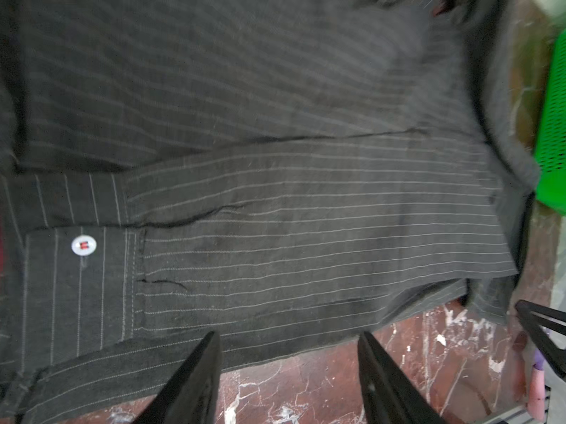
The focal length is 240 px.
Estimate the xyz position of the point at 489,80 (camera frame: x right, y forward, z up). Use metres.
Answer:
(0.266, 0.297, 0.158)

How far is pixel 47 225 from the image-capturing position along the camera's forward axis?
0.140 metres

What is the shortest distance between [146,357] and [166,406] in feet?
0.459

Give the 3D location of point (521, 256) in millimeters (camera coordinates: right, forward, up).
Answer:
(417, 402, -72)

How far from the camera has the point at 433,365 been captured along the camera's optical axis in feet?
1.138

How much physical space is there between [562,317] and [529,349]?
283 millimetres

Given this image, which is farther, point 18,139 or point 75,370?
point 75,370

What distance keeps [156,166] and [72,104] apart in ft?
0.171

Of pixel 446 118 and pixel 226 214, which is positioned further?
pixel 446 118

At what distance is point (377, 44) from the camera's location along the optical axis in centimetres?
25.5

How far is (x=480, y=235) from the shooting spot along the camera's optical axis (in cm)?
31.7

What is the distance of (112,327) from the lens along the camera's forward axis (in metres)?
0.165

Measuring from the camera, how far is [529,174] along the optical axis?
1.198ft

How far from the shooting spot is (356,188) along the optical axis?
246 mm

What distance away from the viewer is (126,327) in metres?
0.169

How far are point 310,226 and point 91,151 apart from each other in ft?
0.561

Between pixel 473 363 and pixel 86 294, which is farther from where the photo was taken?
pixel 473 363

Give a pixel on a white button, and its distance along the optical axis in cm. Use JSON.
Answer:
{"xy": [84, 245], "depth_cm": 15.1}
